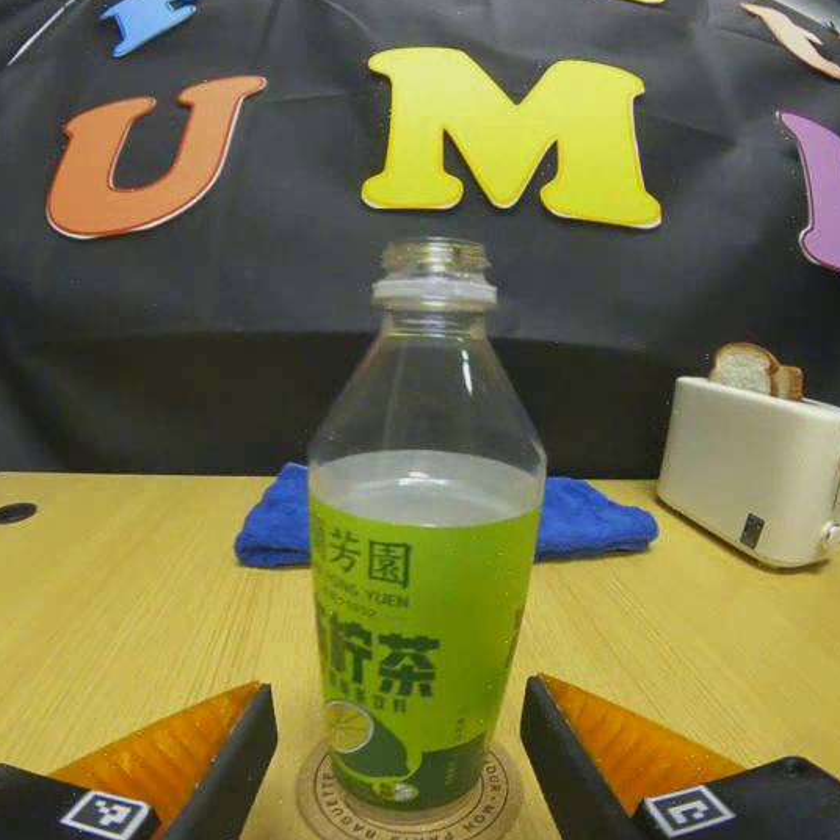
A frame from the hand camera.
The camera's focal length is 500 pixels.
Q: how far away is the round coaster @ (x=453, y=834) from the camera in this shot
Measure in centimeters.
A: about 14.1 centimeters
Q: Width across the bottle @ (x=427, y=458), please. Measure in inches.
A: about 2.1 inches
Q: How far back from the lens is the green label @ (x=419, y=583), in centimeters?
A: about 11.1 centimeters
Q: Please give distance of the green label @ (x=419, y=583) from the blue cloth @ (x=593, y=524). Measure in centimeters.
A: about 32.2 centimeters
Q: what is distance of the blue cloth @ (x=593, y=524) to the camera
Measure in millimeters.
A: about 392 millimeters
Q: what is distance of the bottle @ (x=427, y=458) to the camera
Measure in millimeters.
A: about 108 millimeters
